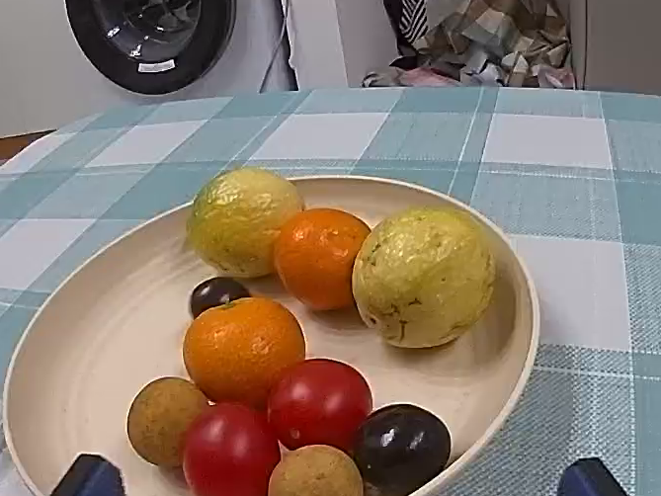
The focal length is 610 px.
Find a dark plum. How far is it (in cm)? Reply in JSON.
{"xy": [400, 443], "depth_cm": 16.9}
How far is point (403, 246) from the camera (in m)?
0.21
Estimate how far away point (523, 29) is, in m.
1.61
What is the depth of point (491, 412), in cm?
19.1
